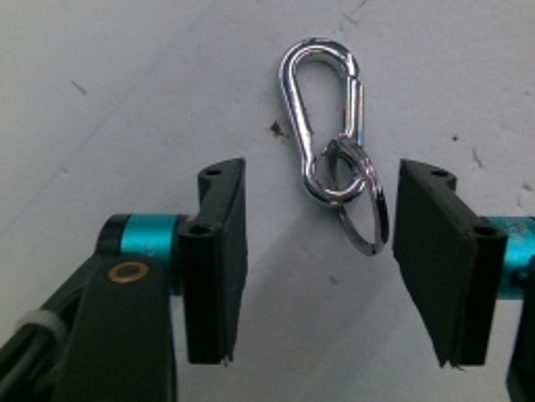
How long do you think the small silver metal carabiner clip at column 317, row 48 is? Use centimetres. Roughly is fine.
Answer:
About 6 centimetres.
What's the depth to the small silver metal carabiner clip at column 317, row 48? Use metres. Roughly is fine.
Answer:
About 0.13 metres from the camera.
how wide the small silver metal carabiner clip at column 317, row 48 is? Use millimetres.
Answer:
Just about 18 millimetres.
